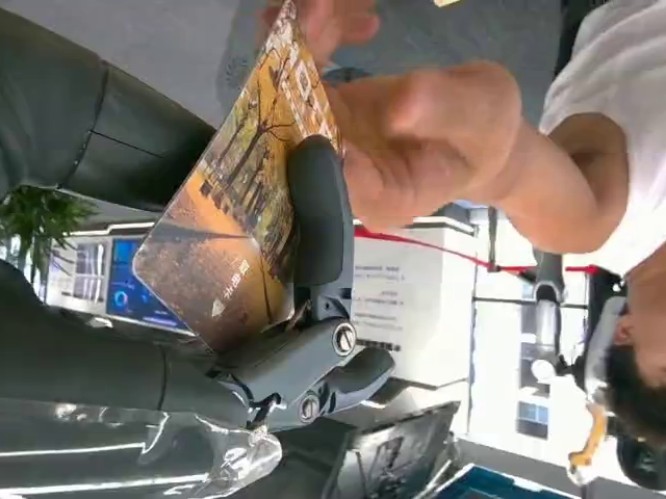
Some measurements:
Question: Any idea how far the surface at x=176, y=56 is from the surface at x=603, y=316?
Answer: 6.5 feet

Question: Find which of the surface at x=152, y=34 and the surface at x=596, y=332 lies farther from the camera.
Answer: the surface at x=152, y=34

Question: What distance separates the surface at x=587, y=364 from the surface at x=152, y=34?
Answer: 6.6 feet

Question: Does the surface at x=176, y=56 fall at a range of less than 9 feet from the camera? True or false?
Answer: true

Question: Estimate depth: the surface at x=603, y=316.
Answer: 4.7 feet

Question: Length of the straight line joining the surface at x=596, y=332 and the surface at x=551, y=353?
Answer: 0.7 feet

Question: Depth to the surface at x=551, y=353, please.
Answer: 5.3 feet

